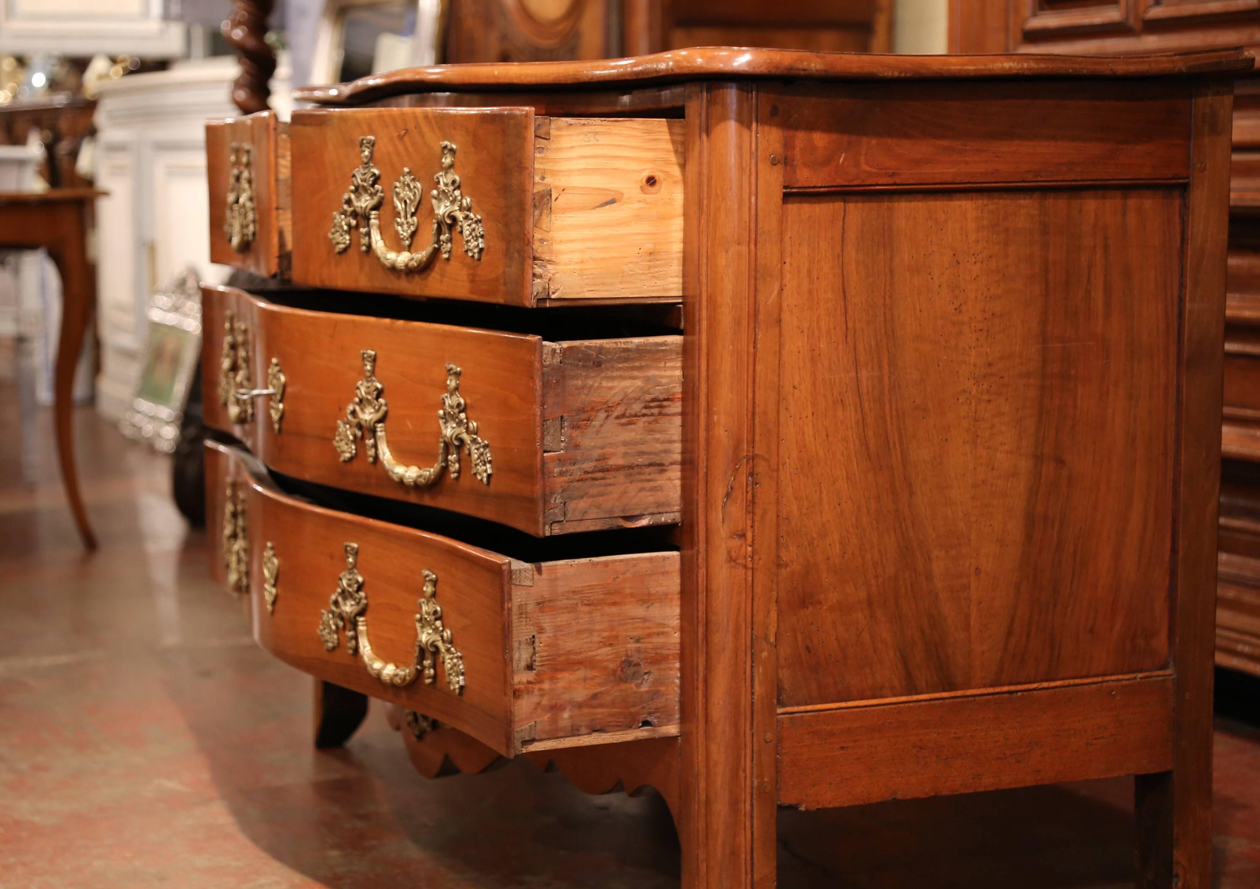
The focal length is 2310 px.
Query: Depth reading at the middle drawer near [451, 412]? Answer in a sentence.
Result: It's roughly 2.6 m from the lens.
Query: Depth reading at the bottom drawer near [451, 620]? Tell me briefly.
Result: Roughly 2.6 m.
